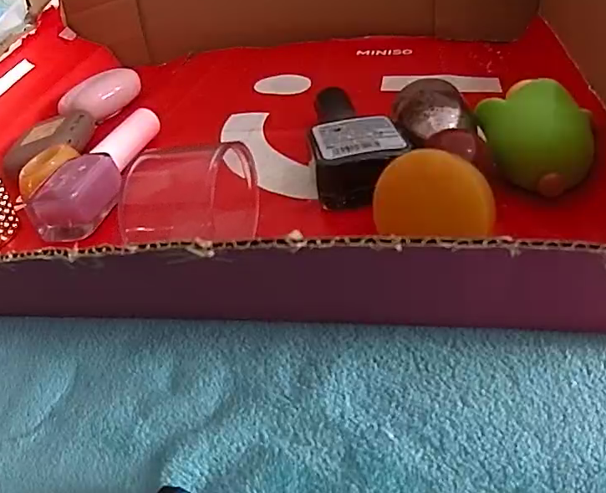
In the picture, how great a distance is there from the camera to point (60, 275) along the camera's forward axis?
0.133 meters

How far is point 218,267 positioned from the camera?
12.1 centimetres

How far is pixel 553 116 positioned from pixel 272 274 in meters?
0.114

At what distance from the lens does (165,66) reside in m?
0.357

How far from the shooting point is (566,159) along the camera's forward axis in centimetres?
16.1

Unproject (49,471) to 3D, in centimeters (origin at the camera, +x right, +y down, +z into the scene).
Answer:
(-7.5, 5.7, 12.2)

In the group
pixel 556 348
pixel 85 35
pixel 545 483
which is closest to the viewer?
pixel 545 483

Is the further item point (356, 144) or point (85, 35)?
point (85, 35)

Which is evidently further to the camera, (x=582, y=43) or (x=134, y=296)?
(x=582, y=43)

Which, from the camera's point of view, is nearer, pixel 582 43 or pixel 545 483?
pixel 545 483

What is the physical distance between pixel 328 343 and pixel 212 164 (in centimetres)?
6.5

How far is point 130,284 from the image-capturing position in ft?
0.441

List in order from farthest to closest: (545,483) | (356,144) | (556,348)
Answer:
(356,144) → (556,348) → (545,483)

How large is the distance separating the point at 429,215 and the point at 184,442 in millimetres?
90

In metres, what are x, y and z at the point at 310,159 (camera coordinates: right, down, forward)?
(0.002, -0.037, 0.214)

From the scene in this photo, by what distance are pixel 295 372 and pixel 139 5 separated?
330 millimetres

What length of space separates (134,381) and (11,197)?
6.01 inches

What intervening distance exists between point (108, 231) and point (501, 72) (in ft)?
0.745

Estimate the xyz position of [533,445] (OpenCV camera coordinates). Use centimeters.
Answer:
(5.4, 4.7, 10.6)

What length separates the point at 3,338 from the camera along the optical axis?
167mm

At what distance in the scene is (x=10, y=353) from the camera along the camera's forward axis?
0.528 feet

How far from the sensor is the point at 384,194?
5.92 inches

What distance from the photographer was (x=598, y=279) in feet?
0.338
